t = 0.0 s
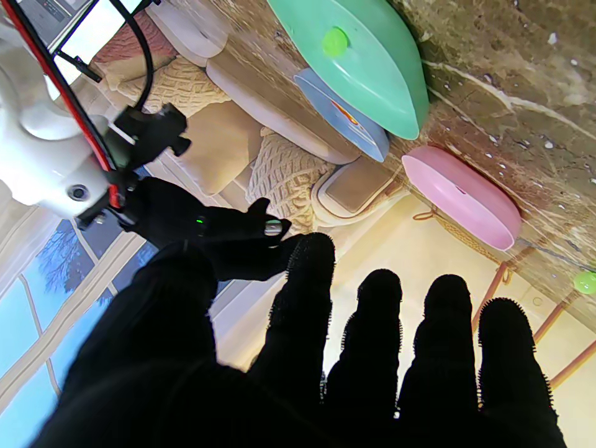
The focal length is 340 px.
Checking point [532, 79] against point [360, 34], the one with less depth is point [532, 79].
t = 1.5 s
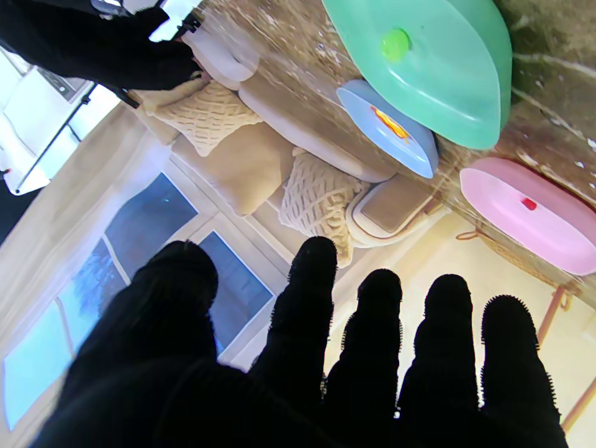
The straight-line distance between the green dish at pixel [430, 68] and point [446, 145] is 4.9 inches.
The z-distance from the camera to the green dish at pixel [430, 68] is 8.8 inches.
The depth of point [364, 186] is 26.3 inches.
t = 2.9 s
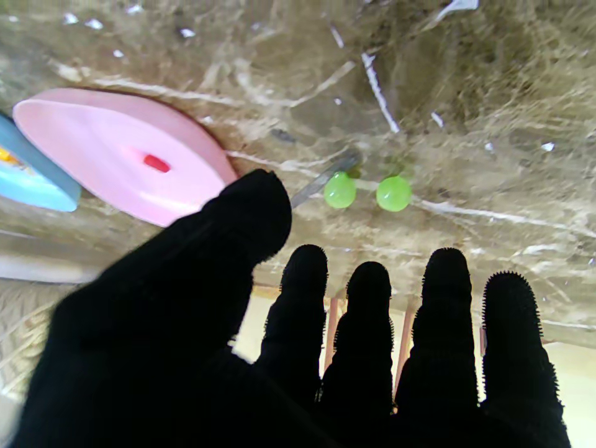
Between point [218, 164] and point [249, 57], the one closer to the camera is point [249, 57].
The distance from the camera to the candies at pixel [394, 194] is 7.6 inches.
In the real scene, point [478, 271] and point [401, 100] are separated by 6.8 inches, point to point.
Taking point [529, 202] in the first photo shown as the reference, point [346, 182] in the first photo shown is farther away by 17.3 inches.
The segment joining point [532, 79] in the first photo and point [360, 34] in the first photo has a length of 5.1 inches.
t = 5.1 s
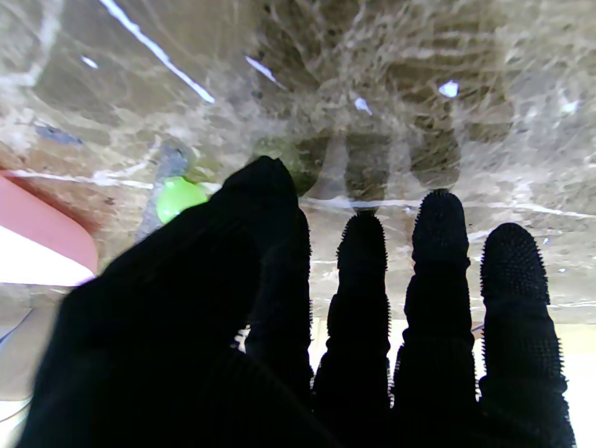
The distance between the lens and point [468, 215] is 5.6 inches.
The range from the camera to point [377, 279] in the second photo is 4.9 inches.
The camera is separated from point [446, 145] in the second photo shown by 13.0 inches.
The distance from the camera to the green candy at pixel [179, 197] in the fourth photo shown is 5.4 inches.
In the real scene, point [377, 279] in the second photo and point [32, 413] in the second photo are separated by 37.3 inches, point to point.
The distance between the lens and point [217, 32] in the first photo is 26.5 inches.
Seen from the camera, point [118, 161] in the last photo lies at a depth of 5.4 inches.
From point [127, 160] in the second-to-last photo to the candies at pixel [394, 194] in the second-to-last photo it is 7.5 inches.
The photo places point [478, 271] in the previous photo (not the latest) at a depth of 10.0 inches.
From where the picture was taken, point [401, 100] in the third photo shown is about 5.7 inches away.
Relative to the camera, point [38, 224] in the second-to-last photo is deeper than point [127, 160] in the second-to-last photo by 11.8 inches.
